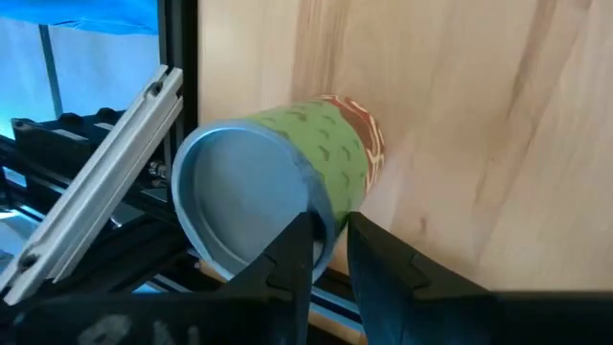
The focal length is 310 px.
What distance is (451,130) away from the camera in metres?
0.14

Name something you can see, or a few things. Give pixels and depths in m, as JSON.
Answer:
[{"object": "black frame rail", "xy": [178, 72], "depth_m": 0.202}, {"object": "green-labelled can", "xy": [278, 187], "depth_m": 0.107}]

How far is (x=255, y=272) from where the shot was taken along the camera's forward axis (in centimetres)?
6.1

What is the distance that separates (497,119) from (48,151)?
37.3 cm

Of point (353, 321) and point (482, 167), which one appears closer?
point (482, 167)

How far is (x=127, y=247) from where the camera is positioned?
0.671 ft

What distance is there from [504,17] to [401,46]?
4.1 cm

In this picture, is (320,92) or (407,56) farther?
(320,92)

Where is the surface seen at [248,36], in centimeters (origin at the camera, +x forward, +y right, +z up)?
(17.8, -3.2, 7.7)

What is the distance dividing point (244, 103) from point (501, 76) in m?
0.14

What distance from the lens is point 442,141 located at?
0.15 metres

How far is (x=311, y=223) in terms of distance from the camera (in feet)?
0.29

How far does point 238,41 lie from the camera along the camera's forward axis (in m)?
0.18

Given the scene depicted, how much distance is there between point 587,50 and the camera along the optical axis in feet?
0.38

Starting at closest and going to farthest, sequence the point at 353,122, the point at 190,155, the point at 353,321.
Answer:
1. the point at 190,155
2. the point at 353,122
3. the point at 353,321

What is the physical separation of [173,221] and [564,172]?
0.763 ft

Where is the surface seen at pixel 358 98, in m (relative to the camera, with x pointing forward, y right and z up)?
(0.160, 0.028, 0.037)

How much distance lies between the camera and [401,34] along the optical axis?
142mm
